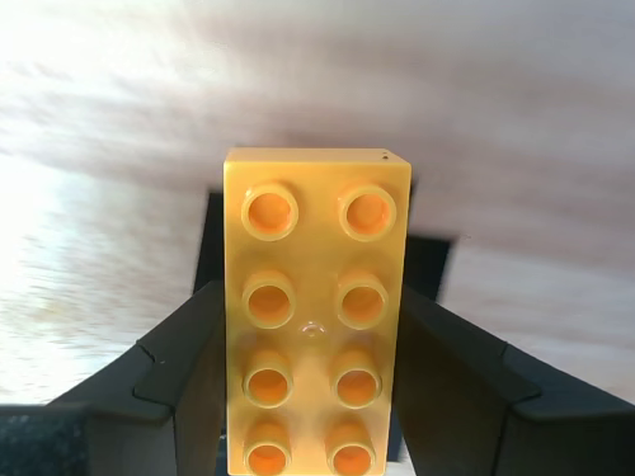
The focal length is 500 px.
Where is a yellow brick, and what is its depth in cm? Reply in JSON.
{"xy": [314, 216], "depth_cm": 9.0}
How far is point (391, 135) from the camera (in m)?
0.14
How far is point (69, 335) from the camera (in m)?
0.15
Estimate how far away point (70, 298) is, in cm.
14.7
